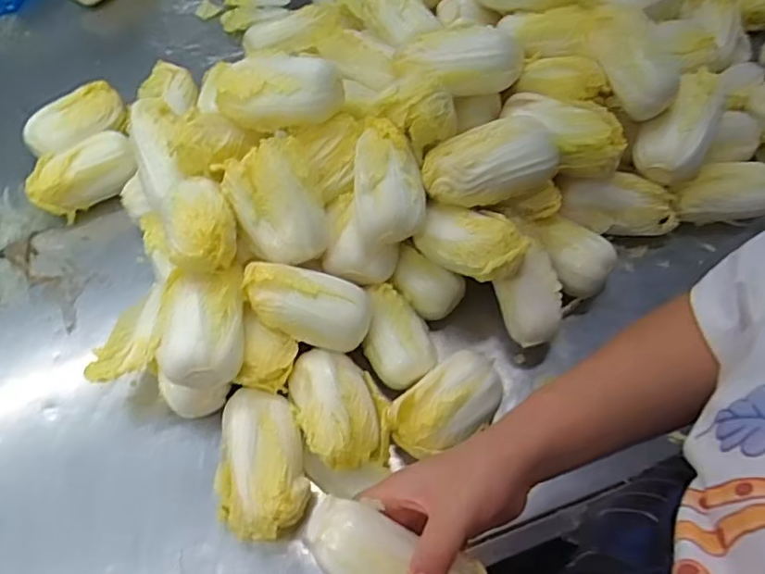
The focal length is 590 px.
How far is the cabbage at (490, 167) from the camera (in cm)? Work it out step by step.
Edges: (425, 189), (554, 140)
Actual size ~ 14.7 cm
Size in pixels = sqrt((554 - 425)**2 + (189 - 140)**2) = 138 px
Distance = focal length * actual size / size in pixels = 590 * 14.7 / 138 = 62.8 cm
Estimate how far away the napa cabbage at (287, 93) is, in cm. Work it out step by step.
Edges: (215, 102), (342, 84)
Actual size ~ 13.9 cm
Size in pixels = sqrt((342 - 215)**2 + (102 - 84)**2) = 128 px
Distance = focal length * actual size / size in pixels = 590 * 13.9 / 128 = 64.1 cm
